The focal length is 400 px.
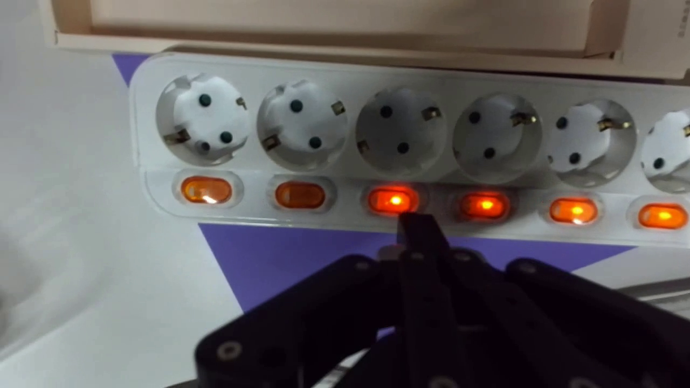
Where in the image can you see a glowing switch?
(393, 200)

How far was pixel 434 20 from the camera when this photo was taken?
0.637 ft

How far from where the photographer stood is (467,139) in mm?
188

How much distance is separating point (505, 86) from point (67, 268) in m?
0.248

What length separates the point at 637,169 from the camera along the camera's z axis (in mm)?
176

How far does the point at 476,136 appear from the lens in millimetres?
188

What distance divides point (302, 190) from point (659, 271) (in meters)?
0.217

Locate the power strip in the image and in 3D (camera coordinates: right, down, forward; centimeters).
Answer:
[449, 175], at (4.5, -0.9, 17.6)

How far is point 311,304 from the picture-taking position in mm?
101

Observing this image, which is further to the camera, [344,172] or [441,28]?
[441,28]

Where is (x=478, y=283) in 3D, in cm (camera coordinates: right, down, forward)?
(3.6, 2.4, 10.7)

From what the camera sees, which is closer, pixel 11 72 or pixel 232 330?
pixel 232 330

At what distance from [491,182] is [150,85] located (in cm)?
15.1

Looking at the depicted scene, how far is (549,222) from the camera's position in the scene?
0.604 ft

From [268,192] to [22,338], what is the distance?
187 mm

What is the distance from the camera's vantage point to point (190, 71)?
0.530ft

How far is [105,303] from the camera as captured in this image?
231 mm

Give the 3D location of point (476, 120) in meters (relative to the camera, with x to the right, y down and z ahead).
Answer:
(0.061, -0.035, 0.186)

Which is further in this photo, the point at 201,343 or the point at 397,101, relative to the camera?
the point at 397,101
